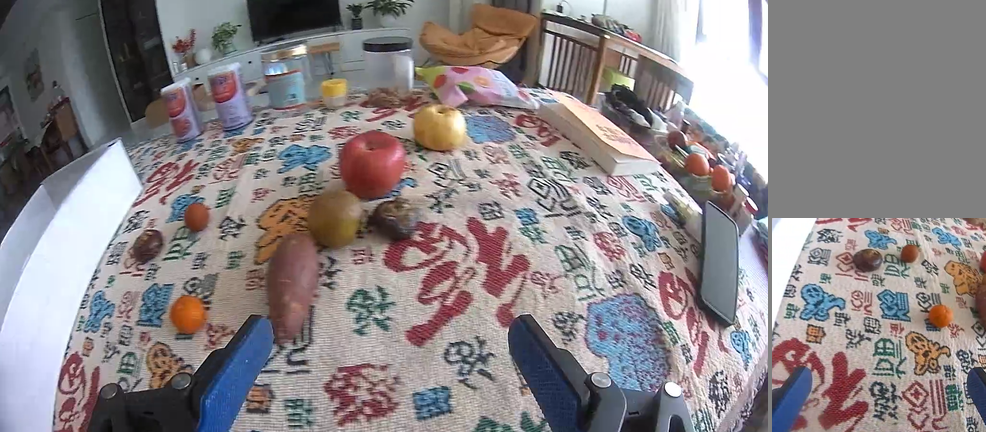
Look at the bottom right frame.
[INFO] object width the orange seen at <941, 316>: 3 cm
